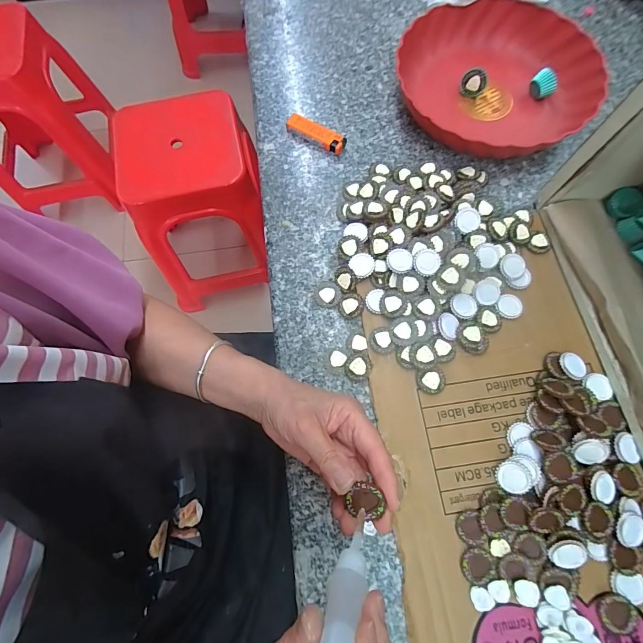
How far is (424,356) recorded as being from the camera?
0.351 m

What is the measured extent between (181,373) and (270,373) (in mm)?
87

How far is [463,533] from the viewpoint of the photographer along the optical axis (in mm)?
310

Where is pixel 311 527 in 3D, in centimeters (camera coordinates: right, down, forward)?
(-0.9, 18.7, 32.4)

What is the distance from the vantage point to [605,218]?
1.302 feet

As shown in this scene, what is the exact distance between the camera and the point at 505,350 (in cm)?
36.3

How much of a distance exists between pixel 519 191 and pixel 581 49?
203 millimetres

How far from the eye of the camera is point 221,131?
77.5cm

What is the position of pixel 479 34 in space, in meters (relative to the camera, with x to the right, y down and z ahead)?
(0.219, -0.396, 0.493)

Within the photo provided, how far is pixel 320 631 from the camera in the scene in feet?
0.549

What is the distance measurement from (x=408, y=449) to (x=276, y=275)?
0.228m

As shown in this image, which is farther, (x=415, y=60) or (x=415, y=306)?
(x=415, y=60)

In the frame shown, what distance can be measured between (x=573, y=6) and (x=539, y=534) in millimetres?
704

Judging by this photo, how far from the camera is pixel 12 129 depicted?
1309 millimetres

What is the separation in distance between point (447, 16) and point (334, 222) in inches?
13.12

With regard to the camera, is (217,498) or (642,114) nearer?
(642,114)

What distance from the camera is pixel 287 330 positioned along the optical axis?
385 millimetres

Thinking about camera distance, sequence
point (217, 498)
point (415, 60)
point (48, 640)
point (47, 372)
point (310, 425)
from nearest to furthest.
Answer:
point (48, 640)
point (47, 372)
point (310, 425)
point (217, 498)
point (415, 60)

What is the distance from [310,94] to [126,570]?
55.1 centimetres

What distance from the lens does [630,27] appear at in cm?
51.0

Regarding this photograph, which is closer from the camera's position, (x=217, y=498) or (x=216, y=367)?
(x=216, y=367)

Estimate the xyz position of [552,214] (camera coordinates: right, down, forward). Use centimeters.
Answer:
(25.5, -11.9, 39.5)

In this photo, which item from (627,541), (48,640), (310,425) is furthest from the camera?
(627,541)
